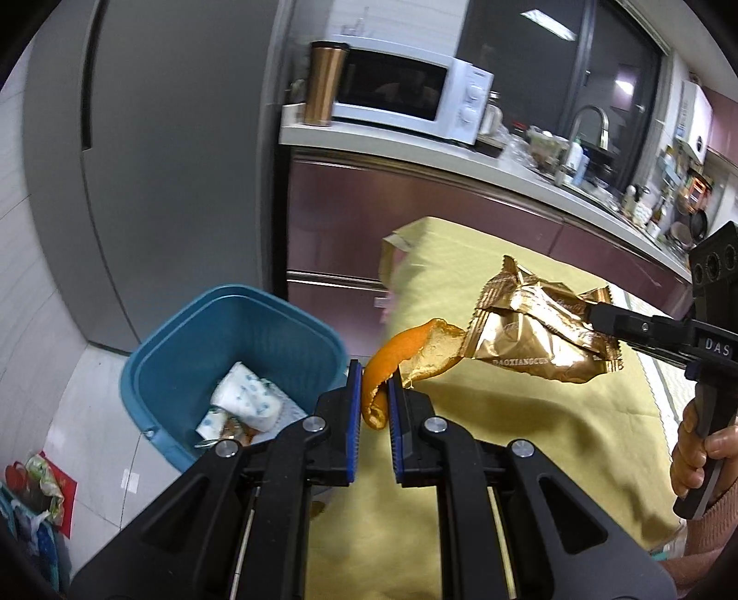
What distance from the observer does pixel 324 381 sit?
0.312 m

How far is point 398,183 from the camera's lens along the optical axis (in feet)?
1.907

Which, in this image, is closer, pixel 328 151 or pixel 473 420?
pixel 473 420

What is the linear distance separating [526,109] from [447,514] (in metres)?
1.494

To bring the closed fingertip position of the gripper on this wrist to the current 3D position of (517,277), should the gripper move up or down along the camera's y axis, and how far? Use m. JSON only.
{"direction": "up", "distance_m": 0.047}

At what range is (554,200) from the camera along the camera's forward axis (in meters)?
0.600

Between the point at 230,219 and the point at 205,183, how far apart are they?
0.312ft

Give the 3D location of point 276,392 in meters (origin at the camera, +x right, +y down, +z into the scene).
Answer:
(-0.130, 0.128, 0.359)

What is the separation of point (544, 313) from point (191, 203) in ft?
1.983

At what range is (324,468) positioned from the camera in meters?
0.065

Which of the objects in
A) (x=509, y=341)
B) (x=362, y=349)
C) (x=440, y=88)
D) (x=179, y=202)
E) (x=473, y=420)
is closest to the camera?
(x=509, y=341)

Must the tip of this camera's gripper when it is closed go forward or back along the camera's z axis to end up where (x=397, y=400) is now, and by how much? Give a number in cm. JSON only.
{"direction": "back", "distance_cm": 3.5}

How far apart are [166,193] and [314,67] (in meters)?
0.401

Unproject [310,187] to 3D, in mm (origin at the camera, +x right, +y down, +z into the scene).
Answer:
(-134, -240, 577)

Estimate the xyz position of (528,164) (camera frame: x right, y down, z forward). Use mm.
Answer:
(631, -537, 926)

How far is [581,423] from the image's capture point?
0.596ft

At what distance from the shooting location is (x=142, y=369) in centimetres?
20.7

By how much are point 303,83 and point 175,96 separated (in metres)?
0.280

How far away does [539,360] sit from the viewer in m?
0.131

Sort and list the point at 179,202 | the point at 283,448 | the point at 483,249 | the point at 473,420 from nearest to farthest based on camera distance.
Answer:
the point at 283,448, the point at 473,420, the point at 483,249, the point at 179,202

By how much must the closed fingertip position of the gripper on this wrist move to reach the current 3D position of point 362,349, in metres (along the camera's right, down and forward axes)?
(-0.029, 0.132, 0.787)

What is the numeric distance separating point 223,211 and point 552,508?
0.607 meters

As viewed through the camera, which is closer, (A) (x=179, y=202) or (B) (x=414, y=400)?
(B) (x=414, y=400)

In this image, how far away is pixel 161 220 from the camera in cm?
48.0

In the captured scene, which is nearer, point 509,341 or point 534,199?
point 509,341

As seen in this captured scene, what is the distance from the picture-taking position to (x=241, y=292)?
30.3cm

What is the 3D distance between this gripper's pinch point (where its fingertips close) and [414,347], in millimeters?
23
